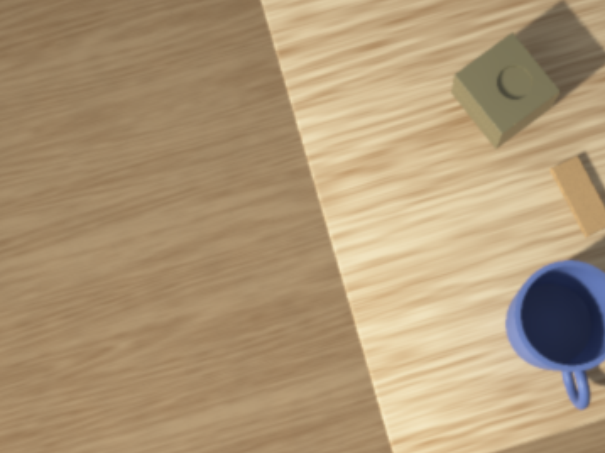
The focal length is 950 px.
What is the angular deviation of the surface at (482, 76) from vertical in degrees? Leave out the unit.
90
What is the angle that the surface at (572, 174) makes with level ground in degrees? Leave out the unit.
0
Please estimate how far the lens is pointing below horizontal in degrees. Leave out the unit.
79
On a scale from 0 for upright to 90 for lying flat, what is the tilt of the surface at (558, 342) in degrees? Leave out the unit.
90
